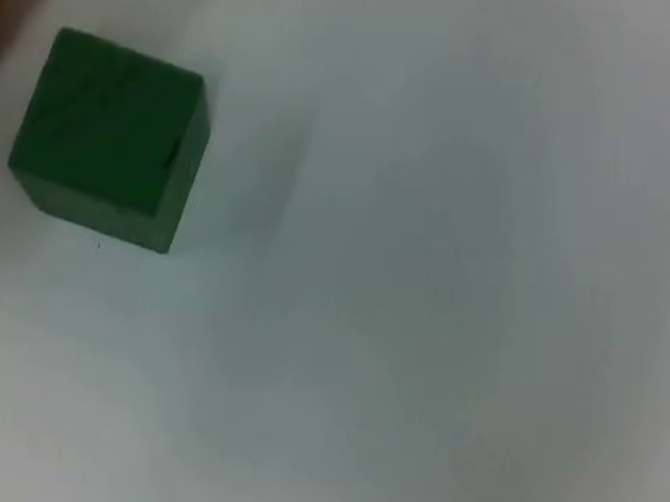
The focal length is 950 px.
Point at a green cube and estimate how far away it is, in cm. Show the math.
Position in the image: (109, 136)
Opposite edges: (27, 108), (199, 170)
Apparent span = √((199 − 27)² + (170 − 108)²) = 183 px
Actual span ≈ 6.3 cm
Depth = focal length × actual span / apparent span = 950 × 6.3 / 183 = 32.7 cm
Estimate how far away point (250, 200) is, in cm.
34.8
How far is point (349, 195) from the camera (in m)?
0.351
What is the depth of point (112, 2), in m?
0.358
